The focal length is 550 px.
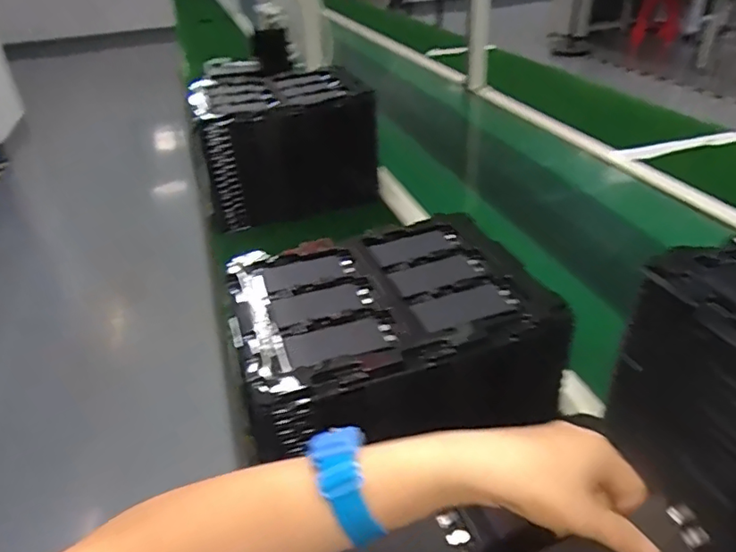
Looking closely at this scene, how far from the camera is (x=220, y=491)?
12.76 inches

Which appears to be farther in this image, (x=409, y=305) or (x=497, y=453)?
(x=409, y=305)

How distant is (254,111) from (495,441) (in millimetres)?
669

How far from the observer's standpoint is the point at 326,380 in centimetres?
43.2

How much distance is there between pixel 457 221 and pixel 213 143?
16.62 inches

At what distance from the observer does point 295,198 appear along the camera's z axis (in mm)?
872

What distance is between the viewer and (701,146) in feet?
3.52

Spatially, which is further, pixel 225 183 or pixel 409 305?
pixel 225 183

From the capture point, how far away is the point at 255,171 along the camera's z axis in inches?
32.26

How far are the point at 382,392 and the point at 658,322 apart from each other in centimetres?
21.5

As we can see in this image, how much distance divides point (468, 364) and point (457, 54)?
1.41 m

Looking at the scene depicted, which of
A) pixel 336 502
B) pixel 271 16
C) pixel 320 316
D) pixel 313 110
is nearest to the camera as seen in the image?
pixel 336 502

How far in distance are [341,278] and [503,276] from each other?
15.5 cm

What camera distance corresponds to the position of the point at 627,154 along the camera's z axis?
3.377 feet

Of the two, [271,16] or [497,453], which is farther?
[271,16]

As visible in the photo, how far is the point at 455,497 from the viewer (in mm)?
309

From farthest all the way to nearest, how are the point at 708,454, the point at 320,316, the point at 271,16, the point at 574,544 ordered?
the point at 271,16 → the point at 320,316 → the point at 708,454 → the point at 574,544

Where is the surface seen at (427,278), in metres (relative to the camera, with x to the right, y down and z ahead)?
(0.057, 0.002, 0.530)

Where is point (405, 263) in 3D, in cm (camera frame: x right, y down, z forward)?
(3.8, -1.3, 55.7)

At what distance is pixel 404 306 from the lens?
0.50 meters

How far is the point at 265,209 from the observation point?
2.879ft

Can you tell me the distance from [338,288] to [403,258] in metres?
0.08

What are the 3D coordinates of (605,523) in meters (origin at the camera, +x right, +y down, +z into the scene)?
(0.133, 0.139, 0.311)
